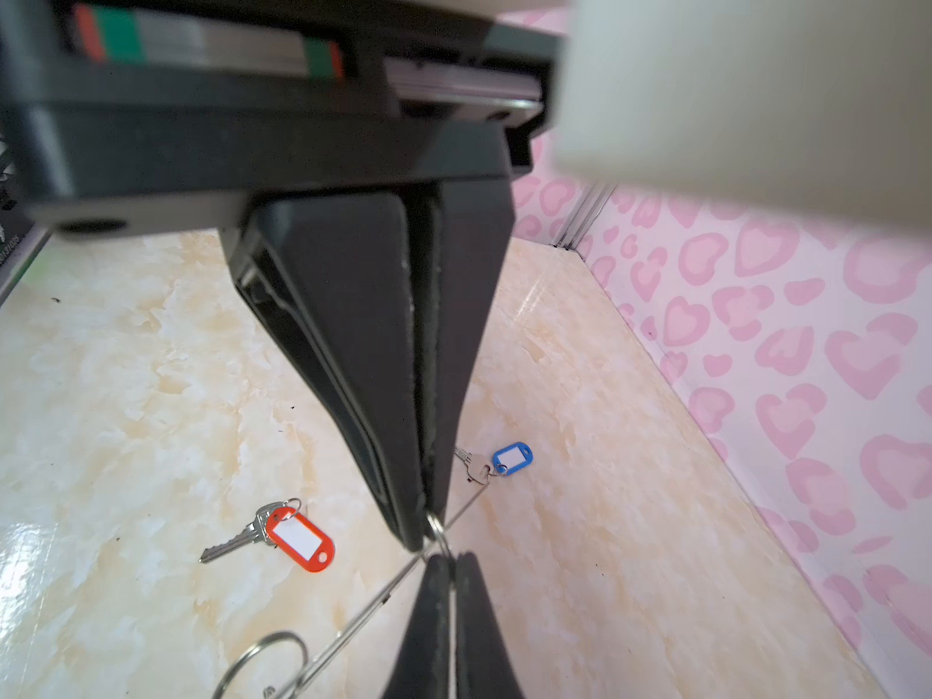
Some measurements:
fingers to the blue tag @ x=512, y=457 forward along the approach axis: 22 centimetres
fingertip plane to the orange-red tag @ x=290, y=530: 12 centimetres
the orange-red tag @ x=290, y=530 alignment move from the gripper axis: 10 centimetres to the left, then 13 centimetres down
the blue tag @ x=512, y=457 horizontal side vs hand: right
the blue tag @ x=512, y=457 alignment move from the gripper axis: 6 centimetres to the right, then 16 centimetres down
